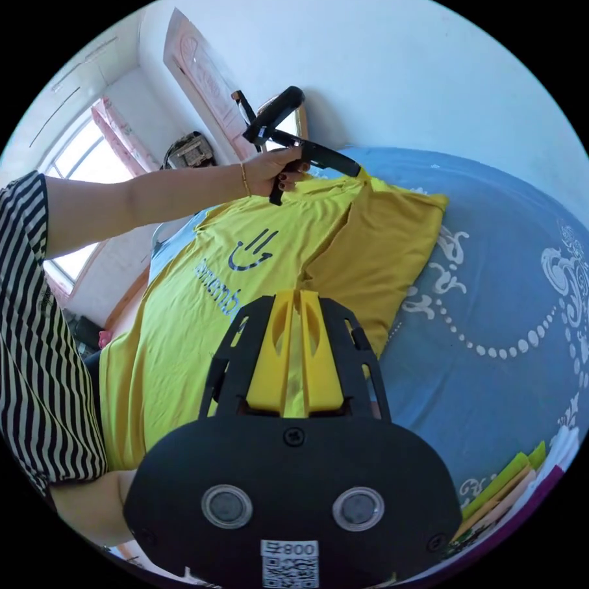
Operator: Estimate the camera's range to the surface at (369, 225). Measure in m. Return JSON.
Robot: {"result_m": 0.299}
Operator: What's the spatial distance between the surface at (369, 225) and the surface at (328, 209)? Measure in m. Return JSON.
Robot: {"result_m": 0.144}
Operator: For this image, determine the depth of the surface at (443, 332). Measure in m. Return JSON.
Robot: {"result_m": 0.174}
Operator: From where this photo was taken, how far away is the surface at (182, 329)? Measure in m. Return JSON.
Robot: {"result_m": 0.376}
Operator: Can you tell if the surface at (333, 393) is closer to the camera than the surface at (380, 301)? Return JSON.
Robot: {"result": true}
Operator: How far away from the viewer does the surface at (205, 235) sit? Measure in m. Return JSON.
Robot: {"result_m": 0.642}
